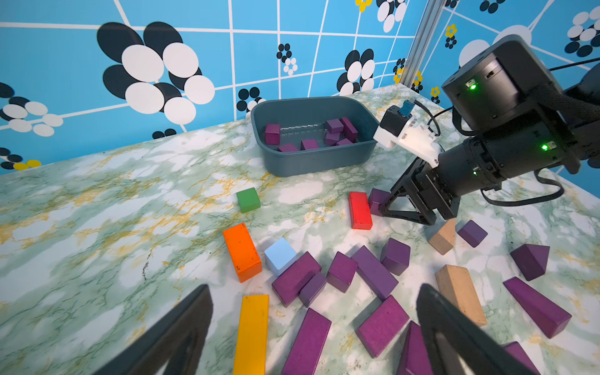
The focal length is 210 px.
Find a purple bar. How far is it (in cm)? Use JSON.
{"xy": [309, 342], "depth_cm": 21.8}
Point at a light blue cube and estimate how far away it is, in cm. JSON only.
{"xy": [280, 254], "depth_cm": 26.1}
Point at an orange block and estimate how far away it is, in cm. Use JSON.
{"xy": [240, 245], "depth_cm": 26.3}
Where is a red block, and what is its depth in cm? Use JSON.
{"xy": [361, 219], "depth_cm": 32.8}
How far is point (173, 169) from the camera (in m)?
0.370
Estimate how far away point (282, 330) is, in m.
0.234
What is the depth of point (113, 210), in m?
0.305
